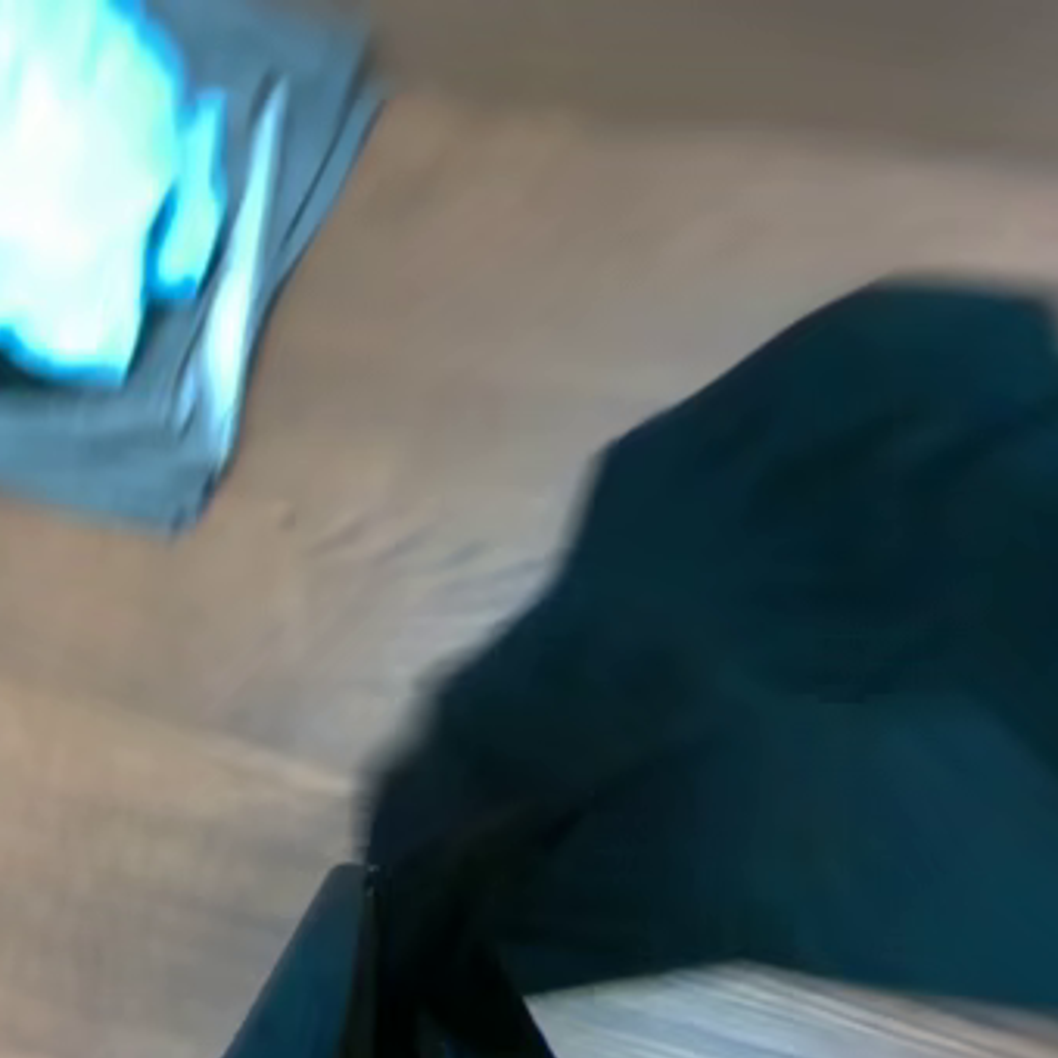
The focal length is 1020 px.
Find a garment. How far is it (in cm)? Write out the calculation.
Position in the image: (916, 726)
Opposite edges: (877, 984), (925, 285)
Size in pixels = √((925 - 877)² + (984 - 285)²) = 701 px
True size ≈ 33.1 cm
Depth = focal length × true size / size in pixels = 1020 × 33.1 / 701 = 48.2 cm
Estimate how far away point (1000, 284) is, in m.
0.497
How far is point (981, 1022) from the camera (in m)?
0.417
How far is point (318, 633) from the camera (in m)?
0.501
